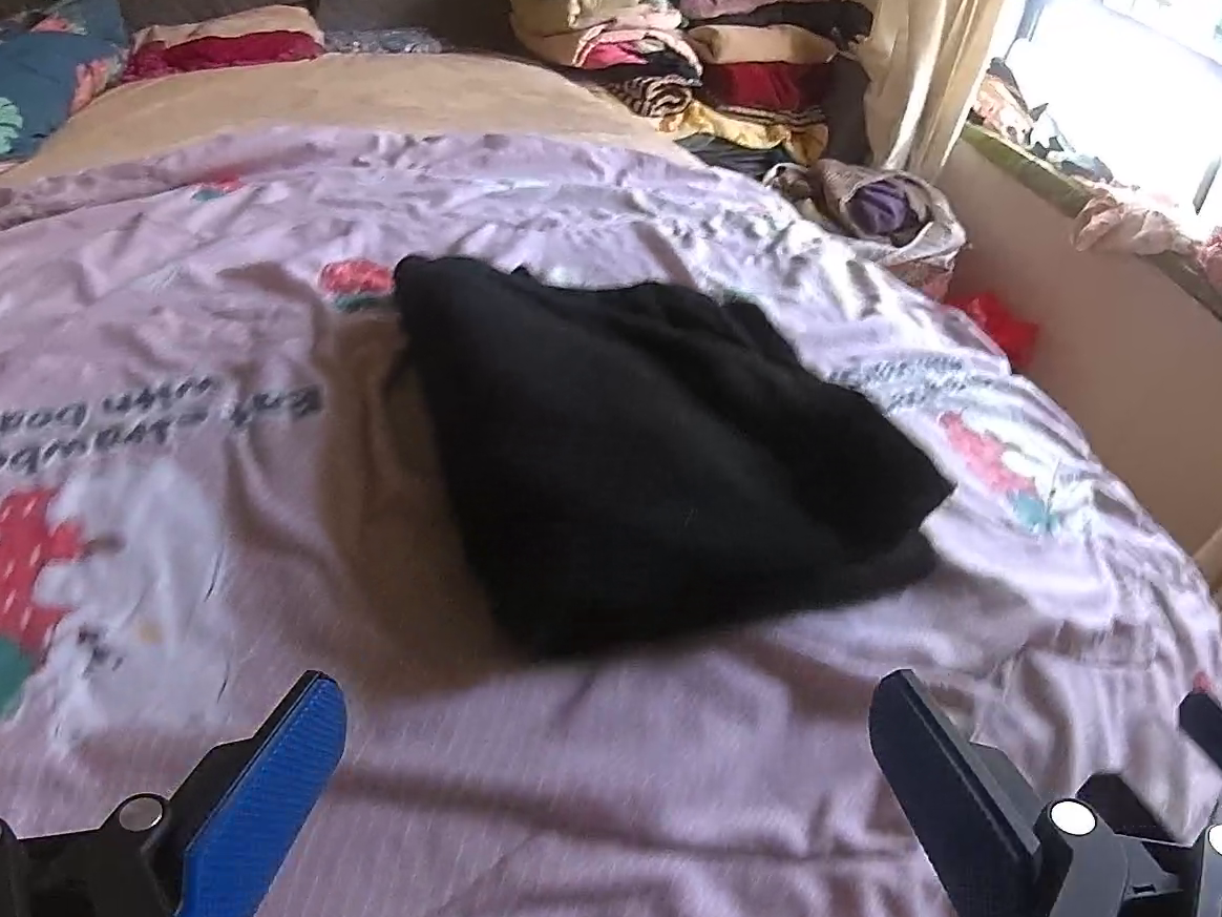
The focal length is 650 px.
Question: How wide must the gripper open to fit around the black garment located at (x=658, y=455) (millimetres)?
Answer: 172 mm

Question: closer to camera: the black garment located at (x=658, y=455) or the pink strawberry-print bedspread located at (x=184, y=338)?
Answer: the black garment

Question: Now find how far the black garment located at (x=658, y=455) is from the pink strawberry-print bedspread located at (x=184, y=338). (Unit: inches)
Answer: 11 in

